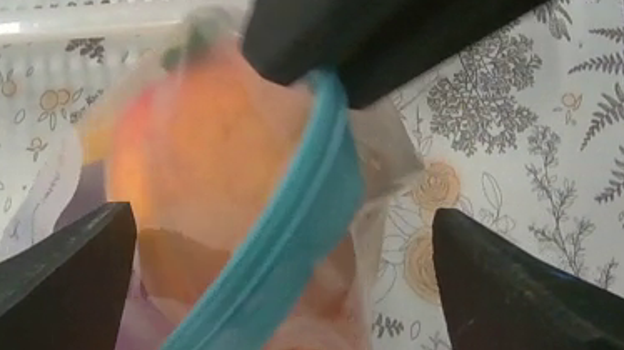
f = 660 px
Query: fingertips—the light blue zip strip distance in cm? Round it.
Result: Around 5 cm, I'd say.
